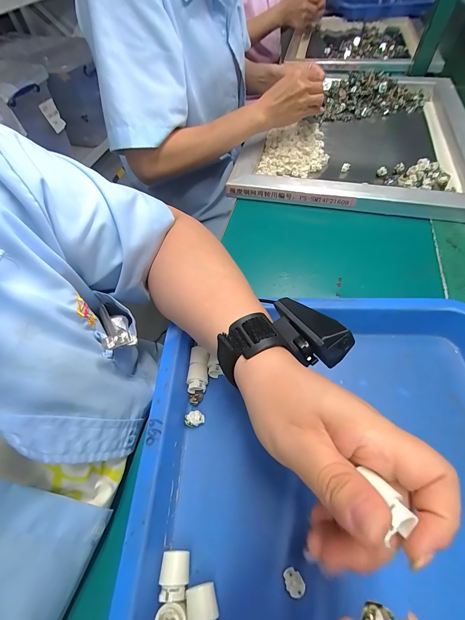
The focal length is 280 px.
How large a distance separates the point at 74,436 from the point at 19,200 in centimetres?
16.3

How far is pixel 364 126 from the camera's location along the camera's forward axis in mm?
627

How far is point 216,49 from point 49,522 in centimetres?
67.8

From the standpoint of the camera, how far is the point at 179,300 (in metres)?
0.258

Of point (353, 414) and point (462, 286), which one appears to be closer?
point (353, 414)

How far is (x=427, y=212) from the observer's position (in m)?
0.426

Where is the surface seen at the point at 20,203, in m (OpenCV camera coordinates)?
(-0.141, -0.070, 0.185)

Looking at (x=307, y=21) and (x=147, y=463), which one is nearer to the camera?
(x=147, y=463)

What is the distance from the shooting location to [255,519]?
0.761ft

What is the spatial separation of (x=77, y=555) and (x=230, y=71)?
703mm

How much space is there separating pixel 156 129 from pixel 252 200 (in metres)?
0.183

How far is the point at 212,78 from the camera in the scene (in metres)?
0.514

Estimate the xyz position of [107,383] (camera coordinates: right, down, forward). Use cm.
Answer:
(-9.7, 5.7, 21.7)

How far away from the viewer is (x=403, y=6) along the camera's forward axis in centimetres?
110.7

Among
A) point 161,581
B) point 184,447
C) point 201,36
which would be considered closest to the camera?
point 161,581

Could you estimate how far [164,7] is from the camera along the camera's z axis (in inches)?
15.16

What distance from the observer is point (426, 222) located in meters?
0.439

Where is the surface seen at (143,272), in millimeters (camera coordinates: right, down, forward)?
(-90, -37, 282)

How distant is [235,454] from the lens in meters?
0.261

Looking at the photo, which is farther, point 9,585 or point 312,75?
point 312,75

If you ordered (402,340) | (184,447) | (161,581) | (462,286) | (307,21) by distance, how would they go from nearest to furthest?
(161,581) < (184,447) < (402,340) < (462,286) < (307,21)

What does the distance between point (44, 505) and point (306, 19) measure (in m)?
1.516

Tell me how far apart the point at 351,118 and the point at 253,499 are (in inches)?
30.15
